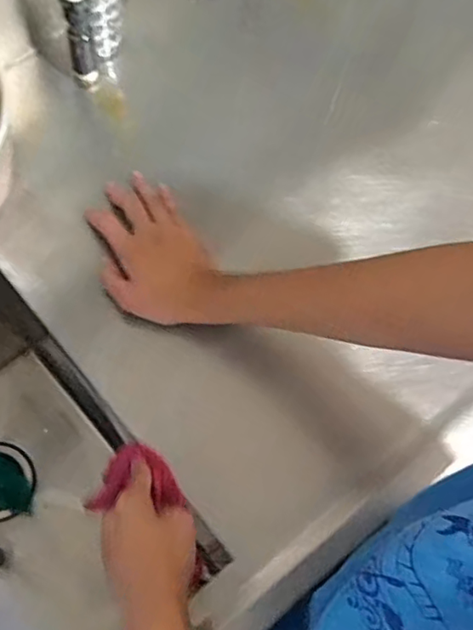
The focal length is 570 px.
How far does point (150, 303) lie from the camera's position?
1.700ft

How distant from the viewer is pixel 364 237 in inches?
24.14

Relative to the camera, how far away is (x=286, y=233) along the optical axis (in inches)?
23.75

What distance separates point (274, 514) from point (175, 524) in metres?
0.15

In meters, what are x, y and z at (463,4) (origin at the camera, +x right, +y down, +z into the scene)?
(0.280, -0.383, 0.880)

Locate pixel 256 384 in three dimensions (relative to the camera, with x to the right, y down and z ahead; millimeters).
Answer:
(15, 77, 568)

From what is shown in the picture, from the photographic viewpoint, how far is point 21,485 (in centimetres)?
78.0

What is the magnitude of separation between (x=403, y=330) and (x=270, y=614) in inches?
10.34

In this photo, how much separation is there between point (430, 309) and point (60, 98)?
457mm

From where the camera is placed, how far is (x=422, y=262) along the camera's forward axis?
410 mm

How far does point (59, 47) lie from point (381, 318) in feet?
1.53

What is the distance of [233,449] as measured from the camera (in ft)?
1.81

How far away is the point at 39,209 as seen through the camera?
585mm

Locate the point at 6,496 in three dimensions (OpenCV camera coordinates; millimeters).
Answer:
(-339, 273, 764)

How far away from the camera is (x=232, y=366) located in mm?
568

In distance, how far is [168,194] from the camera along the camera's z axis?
58.9cm
